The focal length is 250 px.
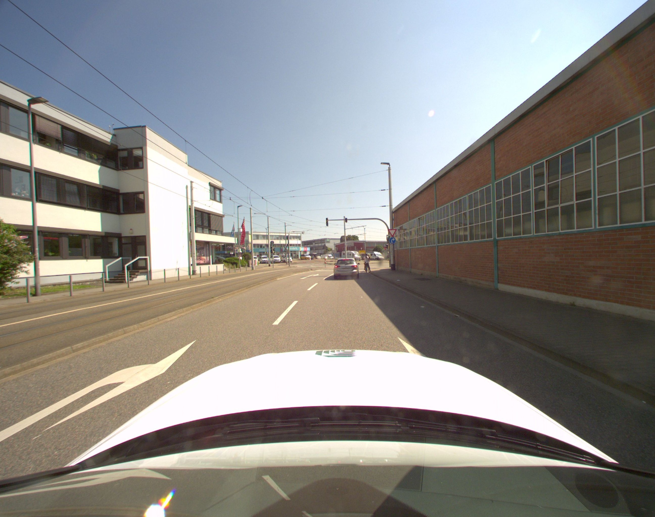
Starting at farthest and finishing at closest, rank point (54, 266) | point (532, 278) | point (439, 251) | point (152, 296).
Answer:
point (54, 266)
point (439, 251)
point (152, 296)
point (532, 278)

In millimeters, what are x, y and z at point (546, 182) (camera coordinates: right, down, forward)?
(5693, -1956, 6515)

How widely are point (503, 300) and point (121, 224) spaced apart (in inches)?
990

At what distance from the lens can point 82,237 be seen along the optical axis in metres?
19.1

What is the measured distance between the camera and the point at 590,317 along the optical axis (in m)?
4.86

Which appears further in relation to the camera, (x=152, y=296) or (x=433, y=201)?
(x=433, y=201)

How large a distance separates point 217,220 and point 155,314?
26.6 m

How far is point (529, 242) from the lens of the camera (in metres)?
7.15

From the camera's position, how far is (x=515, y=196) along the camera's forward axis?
7.60 metres

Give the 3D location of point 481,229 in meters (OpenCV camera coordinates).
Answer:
(5.78, -1.06, 9.51)

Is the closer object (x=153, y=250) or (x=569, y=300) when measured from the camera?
(x=569, y=300)

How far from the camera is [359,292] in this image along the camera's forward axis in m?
10.5

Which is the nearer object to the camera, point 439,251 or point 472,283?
point 472,283

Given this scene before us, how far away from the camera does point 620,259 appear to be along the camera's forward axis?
4.88m

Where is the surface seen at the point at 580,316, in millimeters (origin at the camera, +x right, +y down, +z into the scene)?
(5055, 1193, 4993)

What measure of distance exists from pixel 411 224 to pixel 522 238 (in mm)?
11042

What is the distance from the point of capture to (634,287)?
4662mm

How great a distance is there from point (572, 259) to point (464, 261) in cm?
491

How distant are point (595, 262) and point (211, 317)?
9134 mm

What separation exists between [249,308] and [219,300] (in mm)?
2484

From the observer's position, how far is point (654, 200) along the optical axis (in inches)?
173

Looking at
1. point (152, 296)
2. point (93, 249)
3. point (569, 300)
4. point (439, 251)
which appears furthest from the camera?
point (93, 249)

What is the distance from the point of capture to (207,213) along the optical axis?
2883 centimetres
